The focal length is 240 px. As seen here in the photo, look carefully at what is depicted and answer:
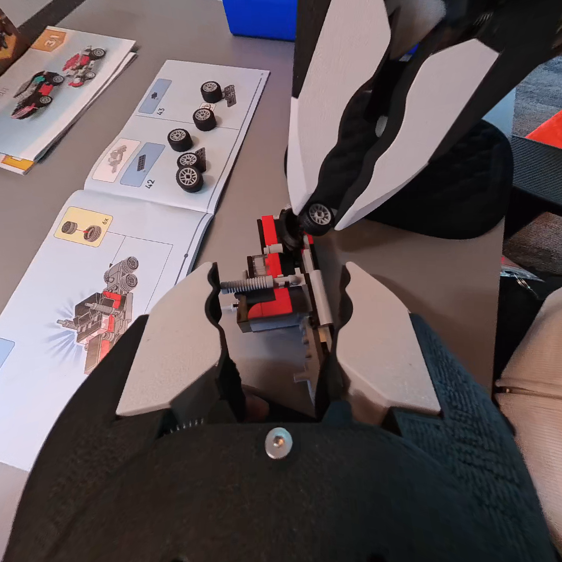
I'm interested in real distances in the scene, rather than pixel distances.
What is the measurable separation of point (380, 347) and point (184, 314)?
70 millimetres

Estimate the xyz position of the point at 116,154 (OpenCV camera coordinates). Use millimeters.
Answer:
(-159, -122, 227)

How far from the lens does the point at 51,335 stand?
0.17 meters

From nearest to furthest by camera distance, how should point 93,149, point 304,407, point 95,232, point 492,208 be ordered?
point 304,407 → point 492,208 → point 95,232 → point 93,149

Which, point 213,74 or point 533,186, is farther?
point 533,186

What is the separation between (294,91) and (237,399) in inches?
6.34

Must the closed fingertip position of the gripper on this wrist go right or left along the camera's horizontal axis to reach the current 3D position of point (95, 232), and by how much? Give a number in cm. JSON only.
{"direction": "left", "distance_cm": 15.5}

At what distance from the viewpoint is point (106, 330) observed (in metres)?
0.17

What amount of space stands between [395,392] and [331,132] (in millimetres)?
108

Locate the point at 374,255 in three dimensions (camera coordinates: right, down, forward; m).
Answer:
(0.073, -0.020, 0.184)

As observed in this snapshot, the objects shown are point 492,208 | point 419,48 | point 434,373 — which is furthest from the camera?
point 492,208

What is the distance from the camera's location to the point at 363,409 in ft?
0.22

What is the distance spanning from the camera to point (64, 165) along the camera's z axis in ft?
0.75

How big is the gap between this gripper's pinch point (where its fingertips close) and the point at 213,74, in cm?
26.8

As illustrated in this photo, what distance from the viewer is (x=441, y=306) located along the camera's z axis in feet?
0.55

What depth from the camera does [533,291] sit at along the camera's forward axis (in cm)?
24.7

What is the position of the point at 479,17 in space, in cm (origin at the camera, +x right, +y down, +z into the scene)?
(7.4, -9.8, 8.7)

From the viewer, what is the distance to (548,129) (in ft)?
2.69

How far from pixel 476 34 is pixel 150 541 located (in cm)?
17.3

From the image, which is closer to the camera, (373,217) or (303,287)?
(303,287)

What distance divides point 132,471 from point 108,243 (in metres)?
0.20

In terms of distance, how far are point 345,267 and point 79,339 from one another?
19.0 centimetres

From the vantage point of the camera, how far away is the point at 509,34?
0.289ft

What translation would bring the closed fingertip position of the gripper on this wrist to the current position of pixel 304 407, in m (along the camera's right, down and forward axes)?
(0.015, 0.090, 0.006)

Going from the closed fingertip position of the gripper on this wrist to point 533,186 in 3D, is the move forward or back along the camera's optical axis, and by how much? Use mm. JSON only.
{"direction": "forward", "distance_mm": 149}

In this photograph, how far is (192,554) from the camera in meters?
0.04

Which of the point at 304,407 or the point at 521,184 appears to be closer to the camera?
the point at 304,407
